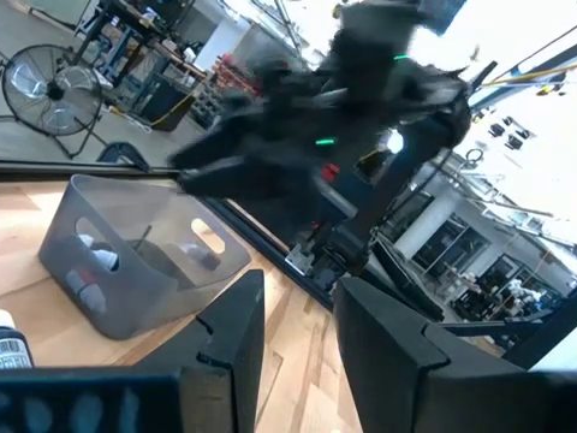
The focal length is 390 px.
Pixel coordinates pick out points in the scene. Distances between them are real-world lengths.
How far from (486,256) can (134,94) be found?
348.7 centimetres

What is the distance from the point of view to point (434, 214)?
381.9 centimetres

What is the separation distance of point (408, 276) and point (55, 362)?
2.739 feet

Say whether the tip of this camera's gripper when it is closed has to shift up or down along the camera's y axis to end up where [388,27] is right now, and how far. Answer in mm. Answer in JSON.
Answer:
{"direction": "up", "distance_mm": 156}

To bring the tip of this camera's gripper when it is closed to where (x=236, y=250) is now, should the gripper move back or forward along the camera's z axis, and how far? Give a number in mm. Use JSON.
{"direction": "forward", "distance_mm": 382}

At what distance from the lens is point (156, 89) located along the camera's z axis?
3289 millimetres

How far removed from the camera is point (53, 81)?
1829 mm

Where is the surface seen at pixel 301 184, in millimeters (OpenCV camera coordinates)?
(9, -23, 281)

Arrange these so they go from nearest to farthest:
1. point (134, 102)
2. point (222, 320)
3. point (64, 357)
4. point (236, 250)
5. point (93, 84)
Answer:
1. point (222, 320)
2. point (64, 357)
3. point (236, 250)
4. point (93, 84)
5. point (134, 102)

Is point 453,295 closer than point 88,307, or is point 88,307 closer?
point 88,307

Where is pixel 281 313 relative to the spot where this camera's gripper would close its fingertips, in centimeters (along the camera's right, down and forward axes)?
(-1.4, 12.4, 47.0)

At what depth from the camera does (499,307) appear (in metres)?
3.690

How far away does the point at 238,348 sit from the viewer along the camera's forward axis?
0.206 feet

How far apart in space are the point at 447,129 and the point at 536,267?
149.97 inches

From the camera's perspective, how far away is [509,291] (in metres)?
3.687

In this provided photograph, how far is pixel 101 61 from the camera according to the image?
9.243 ft

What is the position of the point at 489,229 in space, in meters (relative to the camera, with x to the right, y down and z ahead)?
(1.952, 0.124, 3.882)

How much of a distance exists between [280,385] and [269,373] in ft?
0.058

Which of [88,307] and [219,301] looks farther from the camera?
[88,307]

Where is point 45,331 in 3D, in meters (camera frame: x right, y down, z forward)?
(-0.187, 0.088, 0.285)

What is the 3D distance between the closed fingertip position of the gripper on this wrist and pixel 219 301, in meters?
0.033

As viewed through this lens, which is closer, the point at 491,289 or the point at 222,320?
the point at 222,320

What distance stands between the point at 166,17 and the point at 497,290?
12.169 ft

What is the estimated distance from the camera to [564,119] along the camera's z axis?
139.60 inches

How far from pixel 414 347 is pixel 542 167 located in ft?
14.184

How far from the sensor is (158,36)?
3033 mm

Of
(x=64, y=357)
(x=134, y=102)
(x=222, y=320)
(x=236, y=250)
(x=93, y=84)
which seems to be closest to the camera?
(x=222, y=320)
